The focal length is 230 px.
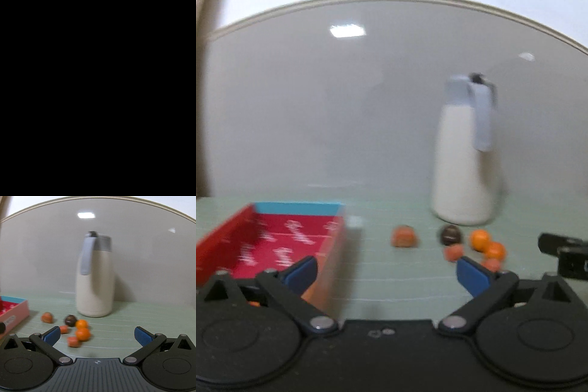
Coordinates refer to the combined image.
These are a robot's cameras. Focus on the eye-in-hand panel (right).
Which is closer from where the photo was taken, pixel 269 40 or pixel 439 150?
pixel 439 150

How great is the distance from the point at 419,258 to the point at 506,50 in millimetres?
580

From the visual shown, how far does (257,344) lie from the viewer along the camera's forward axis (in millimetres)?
41

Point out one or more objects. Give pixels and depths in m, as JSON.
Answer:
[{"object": "red box", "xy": [253, 250], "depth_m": 0.285}, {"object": "jug", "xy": [467, 157], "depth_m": 0.344}]

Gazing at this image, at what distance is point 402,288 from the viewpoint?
23.4 cm

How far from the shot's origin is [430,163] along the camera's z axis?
0.55m

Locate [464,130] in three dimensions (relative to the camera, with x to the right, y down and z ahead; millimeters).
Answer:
(116, -105, 335)

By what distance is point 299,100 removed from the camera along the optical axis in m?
0.49

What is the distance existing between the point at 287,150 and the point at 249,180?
0.513 ft

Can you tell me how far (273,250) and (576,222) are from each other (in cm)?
60.3

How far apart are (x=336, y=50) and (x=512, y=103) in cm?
47.7

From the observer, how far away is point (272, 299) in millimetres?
68

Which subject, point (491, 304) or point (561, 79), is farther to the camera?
point (561, 79)

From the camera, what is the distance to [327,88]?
49.0 cm

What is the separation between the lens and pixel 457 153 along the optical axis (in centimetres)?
35.1

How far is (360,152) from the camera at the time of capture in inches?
21.24

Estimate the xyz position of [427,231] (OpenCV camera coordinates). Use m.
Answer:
(0.060, 0.059, 0.368)
